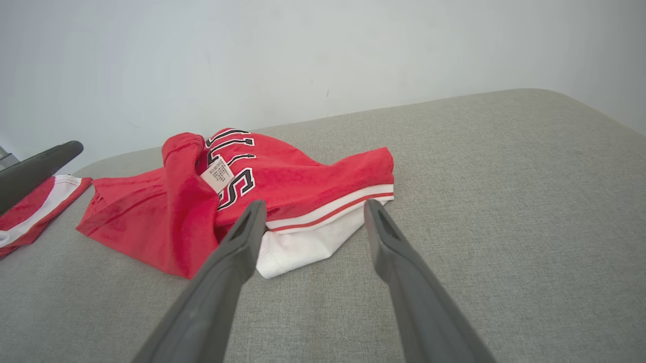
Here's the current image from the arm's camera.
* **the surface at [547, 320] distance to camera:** 16 cm.
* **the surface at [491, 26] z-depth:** 49 cm.
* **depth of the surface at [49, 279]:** 27 cm.
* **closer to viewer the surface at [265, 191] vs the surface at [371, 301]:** The surface at [371, 301].
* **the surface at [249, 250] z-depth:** 8 cm.
